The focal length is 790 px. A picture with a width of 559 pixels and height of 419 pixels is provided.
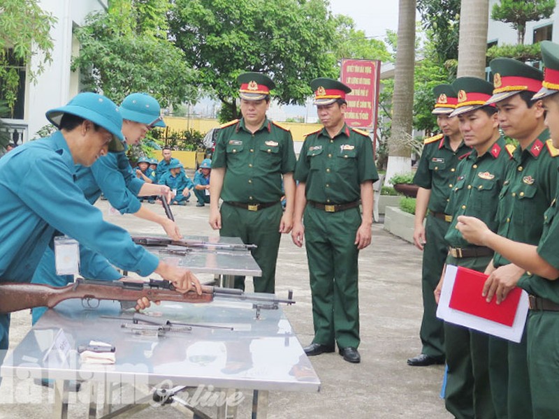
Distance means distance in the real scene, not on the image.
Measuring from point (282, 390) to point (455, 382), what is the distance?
2469 mm

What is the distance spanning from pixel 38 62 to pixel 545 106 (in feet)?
59.1

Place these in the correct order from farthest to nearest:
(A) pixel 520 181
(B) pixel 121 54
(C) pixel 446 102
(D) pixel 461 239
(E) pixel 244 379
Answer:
1. (B) pixel 121 54
2. (C) pixel 446 102
3. (D) pixel 461 239
4. (A) pixel 520 181
5. (E) pixel 244 379

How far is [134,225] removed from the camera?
14.9 m

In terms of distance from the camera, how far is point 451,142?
6.27 m

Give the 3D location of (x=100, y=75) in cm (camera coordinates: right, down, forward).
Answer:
(-491, -367, 2174)

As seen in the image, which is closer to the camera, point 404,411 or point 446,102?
point 404,411

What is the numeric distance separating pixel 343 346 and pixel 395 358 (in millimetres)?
468

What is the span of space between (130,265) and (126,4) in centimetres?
2059

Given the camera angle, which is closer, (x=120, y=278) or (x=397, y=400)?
(x=120, y=278)

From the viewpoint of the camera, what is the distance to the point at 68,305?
3595mm

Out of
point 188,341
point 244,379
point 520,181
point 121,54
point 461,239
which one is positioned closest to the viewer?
point 244,379

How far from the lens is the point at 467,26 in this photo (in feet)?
37.7

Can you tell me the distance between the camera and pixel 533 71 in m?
4.07

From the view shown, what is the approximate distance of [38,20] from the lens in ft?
55.1

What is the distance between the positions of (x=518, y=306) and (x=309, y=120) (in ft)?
210

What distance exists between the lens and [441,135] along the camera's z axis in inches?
255

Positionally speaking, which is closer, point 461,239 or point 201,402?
point 201,402

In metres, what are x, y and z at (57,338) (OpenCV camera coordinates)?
(-0.79, 0.46, 2.84)

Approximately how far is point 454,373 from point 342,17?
5237 cm

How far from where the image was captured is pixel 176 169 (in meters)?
20.3

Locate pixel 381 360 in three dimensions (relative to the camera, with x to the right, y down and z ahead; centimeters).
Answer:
(83, 123, 641)

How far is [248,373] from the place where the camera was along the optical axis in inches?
107
